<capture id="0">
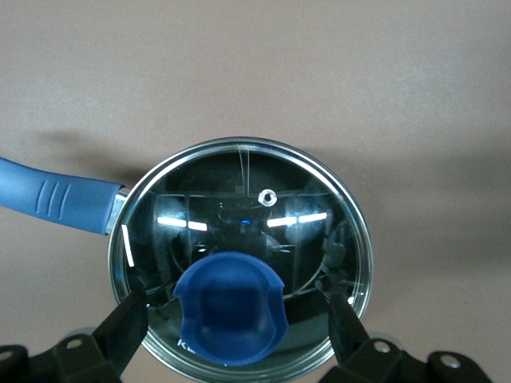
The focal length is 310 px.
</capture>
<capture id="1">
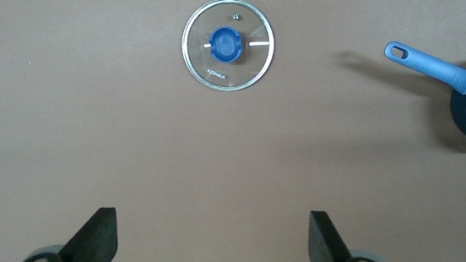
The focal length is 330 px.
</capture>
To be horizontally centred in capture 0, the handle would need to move right.
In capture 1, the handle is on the right.
